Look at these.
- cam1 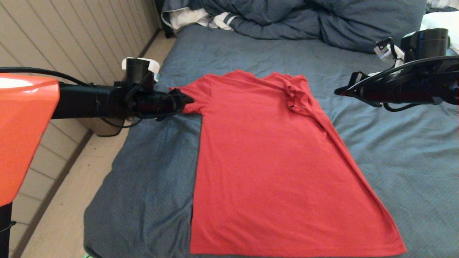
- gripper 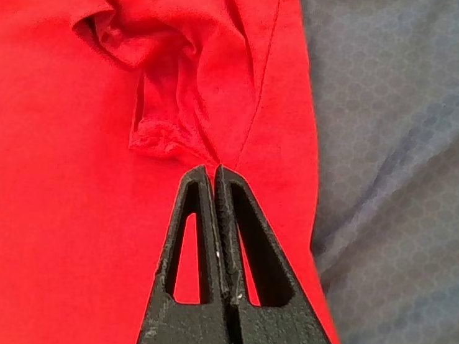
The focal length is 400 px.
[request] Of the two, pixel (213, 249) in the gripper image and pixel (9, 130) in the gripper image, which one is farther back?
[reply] pixel (9, 130) in the gripper image
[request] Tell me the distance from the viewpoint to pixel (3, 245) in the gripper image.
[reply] 27.8 centimeters
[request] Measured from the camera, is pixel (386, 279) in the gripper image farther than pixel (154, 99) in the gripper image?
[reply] no
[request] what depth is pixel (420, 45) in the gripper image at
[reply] 22.3 centimeters
